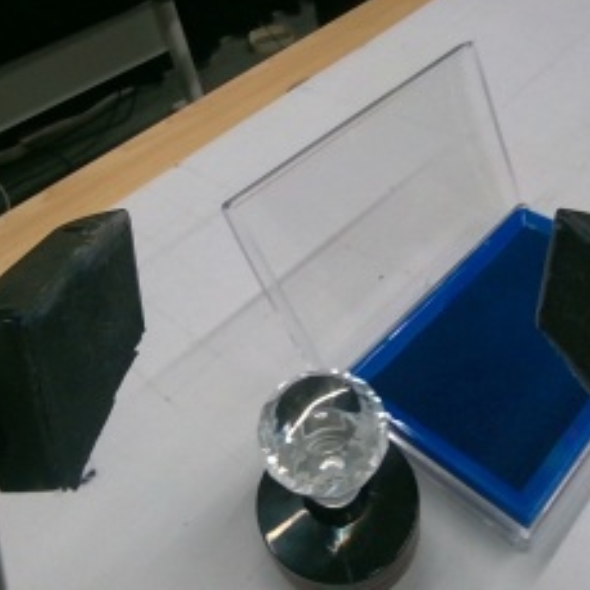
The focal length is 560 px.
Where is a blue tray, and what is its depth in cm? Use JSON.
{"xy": [495, 413], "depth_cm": 20.0}
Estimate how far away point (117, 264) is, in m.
0.10
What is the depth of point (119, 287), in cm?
9.7
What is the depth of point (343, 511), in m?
0.17
